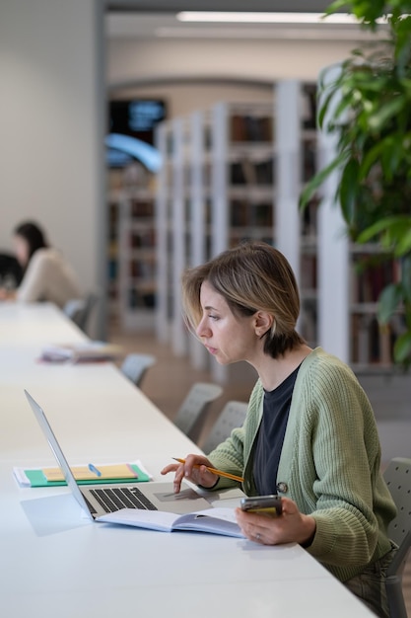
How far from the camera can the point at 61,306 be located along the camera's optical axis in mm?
8625

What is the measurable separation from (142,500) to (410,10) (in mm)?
1219

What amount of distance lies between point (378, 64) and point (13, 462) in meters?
2.14

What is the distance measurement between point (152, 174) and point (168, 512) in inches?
613

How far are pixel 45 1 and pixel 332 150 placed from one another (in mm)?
2958

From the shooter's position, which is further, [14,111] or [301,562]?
[14,111]

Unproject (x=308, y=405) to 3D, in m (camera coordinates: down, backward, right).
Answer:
(0.20, -2.24, 0.21)

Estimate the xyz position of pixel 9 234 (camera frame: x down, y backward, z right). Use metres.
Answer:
(-0.66, -9.57, -1.74)

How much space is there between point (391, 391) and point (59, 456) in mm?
7034

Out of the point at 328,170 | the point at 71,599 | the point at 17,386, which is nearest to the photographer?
the point at 71,599

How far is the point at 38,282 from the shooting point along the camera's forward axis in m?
8.43

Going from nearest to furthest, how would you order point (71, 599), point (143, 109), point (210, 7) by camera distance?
1. point (71, 599)
2. point (210, 7)
3. point (143, 109)

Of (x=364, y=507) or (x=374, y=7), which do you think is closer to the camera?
(x=374, y=7)

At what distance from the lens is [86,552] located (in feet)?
6.57

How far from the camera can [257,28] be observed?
13211 mm

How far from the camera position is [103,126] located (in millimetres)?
9227

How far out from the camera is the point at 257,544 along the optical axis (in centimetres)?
202

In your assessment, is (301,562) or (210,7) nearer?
(301,562)

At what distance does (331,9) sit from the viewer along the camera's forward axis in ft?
6.73

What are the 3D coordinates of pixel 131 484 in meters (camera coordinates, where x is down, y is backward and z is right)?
(0.42, -2.58, -0.18)

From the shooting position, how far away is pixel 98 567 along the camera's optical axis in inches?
75.3

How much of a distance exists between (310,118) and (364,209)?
16.1 feet

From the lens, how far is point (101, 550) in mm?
2016
